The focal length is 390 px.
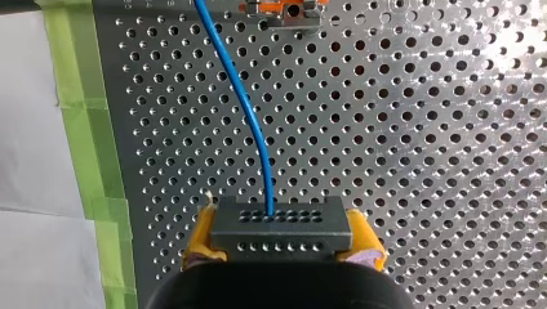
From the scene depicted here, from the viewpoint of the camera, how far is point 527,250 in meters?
0.35

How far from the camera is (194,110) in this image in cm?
36.5

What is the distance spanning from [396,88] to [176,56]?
0.20m

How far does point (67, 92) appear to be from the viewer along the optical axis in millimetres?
376

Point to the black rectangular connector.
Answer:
(281,225)

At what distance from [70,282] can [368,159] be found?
1.198ft

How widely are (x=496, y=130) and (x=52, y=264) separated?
0.48 m

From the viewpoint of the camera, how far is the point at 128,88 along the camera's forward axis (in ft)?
1.20

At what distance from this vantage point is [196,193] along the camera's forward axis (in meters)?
0.39

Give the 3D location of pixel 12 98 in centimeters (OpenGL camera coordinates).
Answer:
(-26.2, 6.7, -38.8)

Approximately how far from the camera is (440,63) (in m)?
0.32

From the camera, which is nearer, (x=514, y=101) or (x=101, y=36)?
(x=514, y=101)

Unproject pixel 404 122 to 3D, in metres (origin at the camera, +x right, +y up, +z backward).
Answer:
(0.111, 0.037, -0.335)

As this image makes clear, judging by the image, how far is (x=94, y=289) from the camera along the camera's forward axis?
44.6 centimetres

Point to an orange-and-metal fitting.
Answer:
(284, 8)

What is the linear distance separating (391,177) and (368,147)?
0.04 metres

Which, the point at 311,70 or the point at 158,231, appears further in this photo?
the point at 158,231

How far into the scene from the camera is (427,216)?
35.7 centimetres

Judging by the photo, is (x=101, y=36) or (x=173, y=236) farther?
(x=173, y=236)
